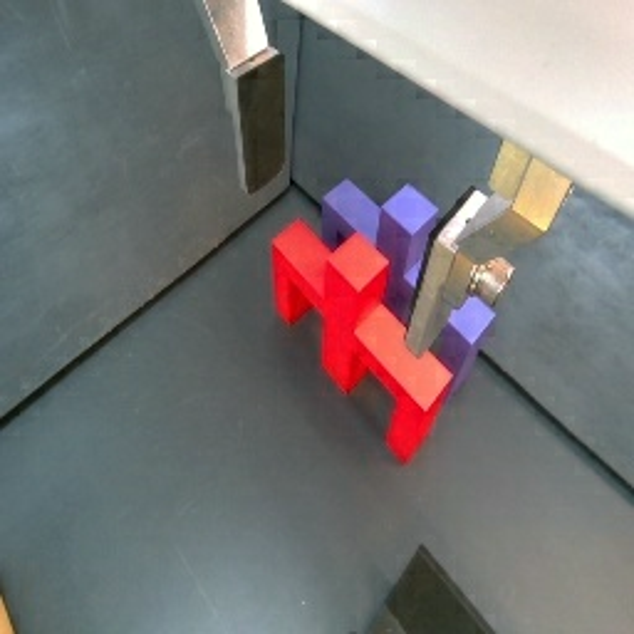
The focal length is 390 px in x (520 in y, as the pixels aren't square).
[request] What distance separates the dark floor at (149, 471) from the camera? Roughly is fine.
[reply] 0.30 m
